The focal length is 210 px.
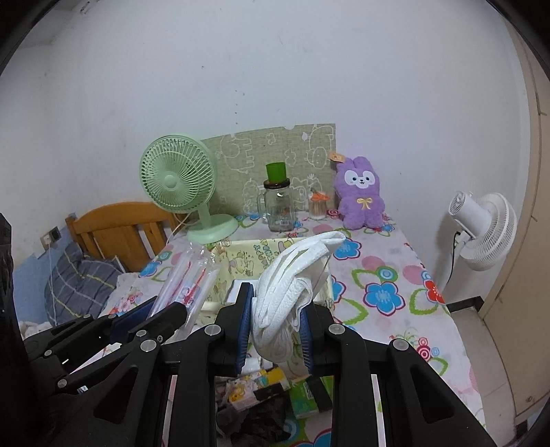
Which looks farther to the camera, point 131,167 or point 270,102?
point 131,167

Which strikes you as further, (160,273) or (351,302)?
(160,273)

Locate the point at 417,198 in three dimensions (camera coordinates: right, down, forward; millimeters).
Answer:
(511, -132, 617)

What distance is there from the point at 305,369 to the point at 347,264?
245mm

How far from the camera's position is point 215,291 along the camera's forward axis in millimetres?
333

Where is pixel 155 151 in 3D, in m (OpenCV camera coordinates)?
(-0.285, -0.204, 0.424)

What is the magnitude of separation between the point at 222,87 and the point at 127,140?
1.419 feet

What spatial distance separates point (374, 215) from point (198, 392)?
0.566m

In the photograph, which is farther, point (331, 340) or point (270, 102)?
point (270, 102)

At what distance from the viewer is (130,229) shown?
0.801 metres

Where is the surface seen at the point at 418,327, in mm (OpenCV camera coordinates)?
(232, 146, 257)

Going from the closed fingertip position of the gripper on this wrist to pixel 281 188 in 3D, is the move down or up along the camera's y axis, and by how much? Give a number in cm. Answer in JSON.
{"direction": "up", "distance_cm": 15.6}

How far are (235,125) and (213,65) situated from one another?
0.227 meters

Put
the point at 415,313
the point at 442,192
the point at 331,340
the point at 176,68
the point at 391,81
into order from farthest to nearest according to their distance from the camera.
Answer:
the point at 442,192 → the point at 176,68 → the point at 391,81 → the point at 415,313 → the point at 331,340

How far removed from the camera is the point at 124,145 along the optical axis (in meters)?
0.634

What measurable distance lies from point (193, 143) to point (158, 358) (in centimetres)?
46.9

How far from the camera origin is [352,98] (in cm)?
49.8

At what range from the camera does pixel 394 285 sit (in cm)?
34.9

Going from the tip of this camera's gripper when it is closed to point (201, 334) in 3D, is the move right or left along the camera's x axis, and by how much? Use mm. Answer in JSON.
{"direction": "left", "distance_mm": 29}

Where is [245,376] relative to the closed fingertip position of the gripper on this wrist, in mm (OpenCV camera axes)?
(-37, 145, 99)

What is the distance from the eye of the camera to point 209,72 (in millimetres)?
494

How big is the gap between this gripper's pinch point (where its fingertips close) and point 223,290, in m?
0.259

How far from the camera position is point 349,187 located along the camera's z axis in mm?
540

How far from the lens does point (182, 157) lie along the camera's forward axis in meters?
0.428

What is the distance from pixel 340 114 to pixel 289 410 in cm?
68.4

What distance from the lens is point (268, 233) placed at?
594mm

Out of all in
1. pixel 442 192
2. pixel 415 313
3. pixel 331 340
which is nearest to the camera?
pixel 331 340
